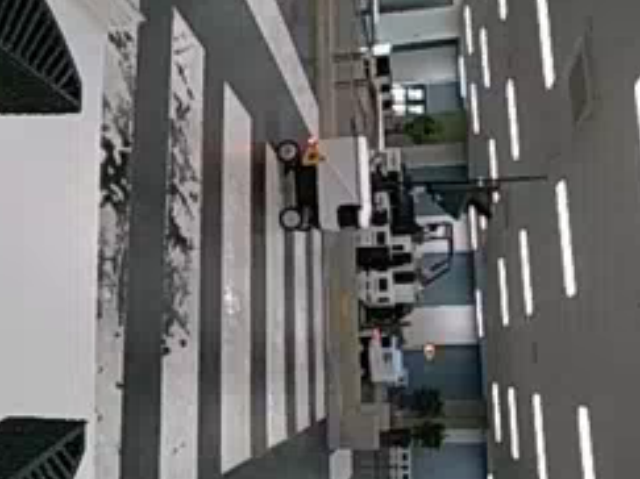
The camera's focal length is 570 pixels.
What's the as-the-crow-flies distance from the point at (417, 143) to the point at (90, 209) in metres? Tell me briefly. Just about 14.30 m.
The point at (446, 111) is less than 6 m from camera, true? no
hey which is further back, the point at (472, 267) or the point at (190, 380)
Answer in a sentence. The point at (472, 267) lies farther out.
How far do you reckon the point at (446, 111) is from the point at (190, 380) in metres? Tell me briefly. About 12.61 m apart.
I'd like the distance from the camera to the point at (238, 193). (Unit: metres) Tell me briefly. Depth: 3.55 m.
